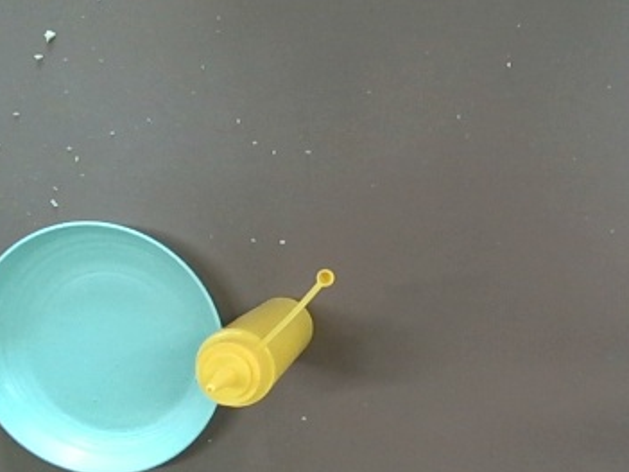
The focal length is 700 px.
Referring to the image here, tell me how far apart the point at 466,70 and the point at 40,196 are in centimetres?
34.1

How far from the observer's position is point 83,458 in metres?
0.565

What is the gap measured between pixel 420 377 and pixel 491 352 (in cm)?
6.0

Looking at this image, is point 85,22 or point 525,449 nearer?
point 525,449

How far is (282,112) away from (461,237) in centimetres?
16.5

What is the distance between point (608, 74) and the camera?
1.655 feet

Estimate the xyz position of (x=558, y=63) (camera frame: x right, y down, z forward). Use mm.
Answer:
(181, -128, 510)

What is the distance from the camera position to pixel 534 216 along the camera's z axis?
0.517 meters

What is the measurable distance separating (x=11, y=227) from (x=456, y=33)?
0.373 m

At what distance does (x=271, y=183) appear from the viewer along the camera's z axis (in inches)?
21.58

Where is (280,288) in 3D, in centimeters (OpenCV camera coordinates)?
(-2.5, 4.1, 55.1)

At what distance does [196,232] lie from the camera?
1.836 ft

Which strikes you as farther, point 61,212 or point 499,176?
point 61,212

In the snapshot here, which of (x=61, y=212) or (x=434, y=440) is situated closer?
(x=434, y=440)

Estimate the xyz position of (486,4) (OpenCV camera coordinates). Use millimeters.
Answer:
(127, -169, 517)

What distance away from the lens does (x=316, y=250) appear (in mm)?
545

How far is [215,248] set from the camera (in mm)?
558

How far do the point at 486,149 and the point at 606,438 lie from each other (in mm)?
248

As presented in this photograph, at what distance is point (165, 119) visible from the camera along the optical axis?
55.8 cm

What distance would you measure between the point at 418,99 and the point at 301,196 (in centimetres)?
11.4

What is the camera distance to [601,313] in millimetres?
512
